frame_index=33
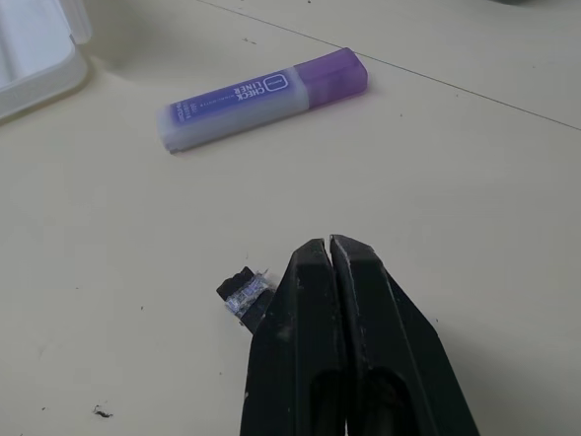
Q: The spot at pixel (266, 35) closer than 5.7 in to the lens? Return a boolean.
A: False
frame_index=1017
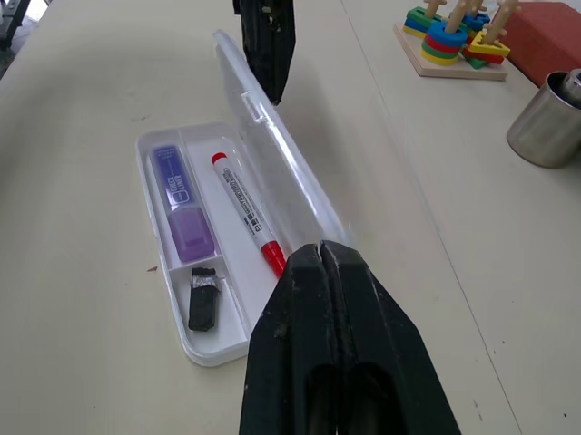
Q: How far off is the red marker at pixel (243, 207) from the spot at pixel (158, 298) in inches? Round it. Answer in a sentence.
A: The segment joining the spot at pixel (158, 298) and the red marker at pixel (243, 207) has a length of 4 in.
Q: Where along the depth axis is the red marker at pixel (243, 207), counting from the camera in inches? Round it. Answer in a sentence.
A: The red marker at pixel (243, 207) is at a depth of 11 in.
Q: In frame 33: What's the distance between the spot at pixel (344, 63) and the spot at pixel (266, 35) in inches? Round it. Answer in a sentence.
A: Measured in 3D, the distance from the spot at pixel (344, 63) to the spot at pixel (266, 35) is 4 in.
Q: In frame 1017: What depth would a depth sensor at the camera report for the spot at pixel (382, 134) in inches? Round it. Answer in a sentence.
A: From where the picture was taken, the spot at pixel (382, 134) is about 15 in away.
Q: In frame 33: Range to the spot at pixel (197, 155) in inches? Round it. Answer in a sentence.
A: The camera sees the spot at pixel (197, 155) at a depth of 9 in.
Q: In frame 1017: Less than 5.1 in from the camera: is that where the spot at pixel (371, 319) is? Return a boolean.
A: True
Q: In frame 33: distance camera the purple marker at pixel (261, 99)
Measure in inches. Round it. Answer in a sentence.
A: The camera depth at the purple marker at pixel (261, 99) is 8 in.
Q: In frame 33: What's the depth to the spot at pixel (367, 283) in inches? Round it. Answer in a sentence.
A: The estimated depth of the spot at pixel (367, 283) from the camera is 3 in.
